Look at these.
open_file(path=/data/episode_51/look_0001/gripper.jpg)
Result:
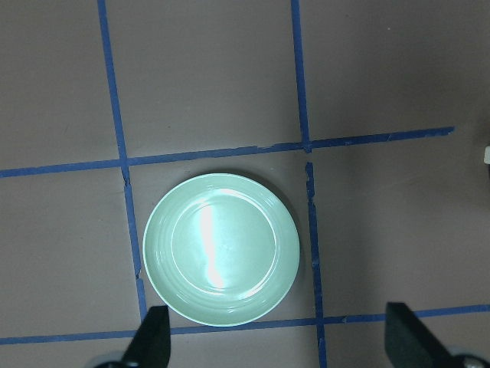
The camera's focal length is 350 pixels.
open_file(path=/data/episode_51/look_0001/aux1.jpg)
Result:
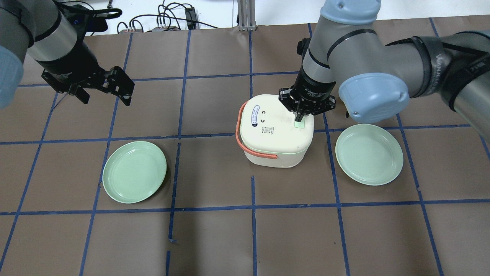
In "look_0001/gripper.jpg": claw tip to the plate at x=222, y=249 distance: 32.4 cm
